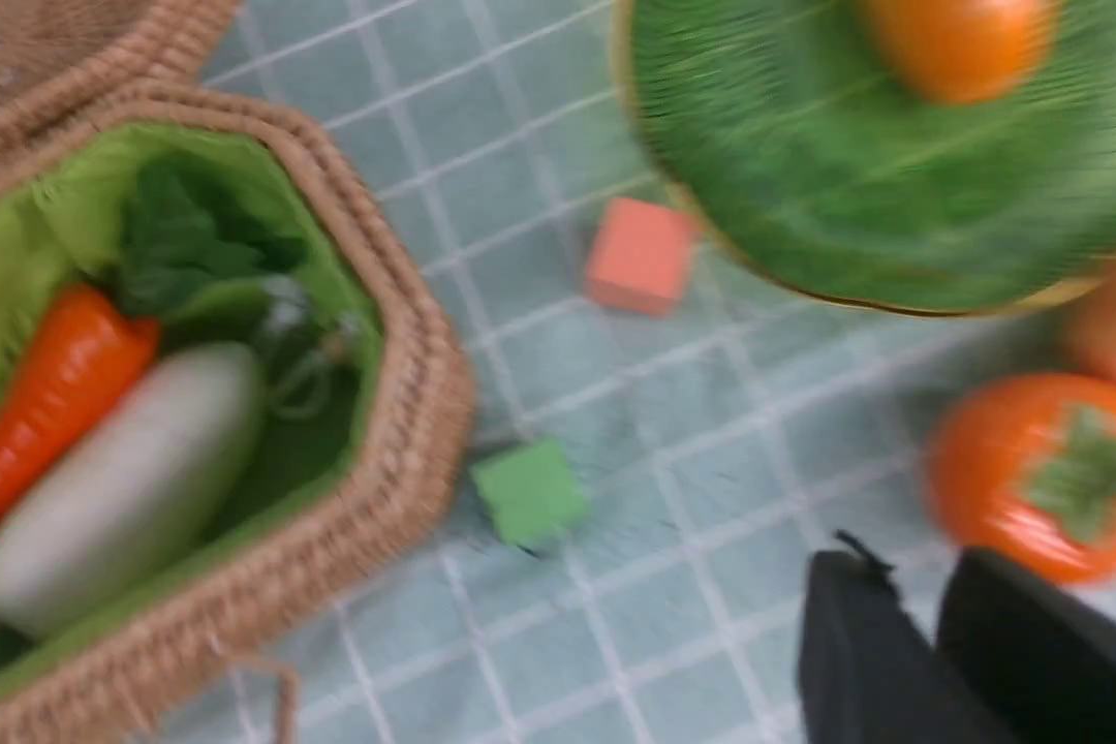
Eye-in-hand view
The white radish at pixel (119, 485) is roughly 5.5 centimeters across.
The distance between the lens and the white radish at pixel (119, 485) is 34.7 centimeters.
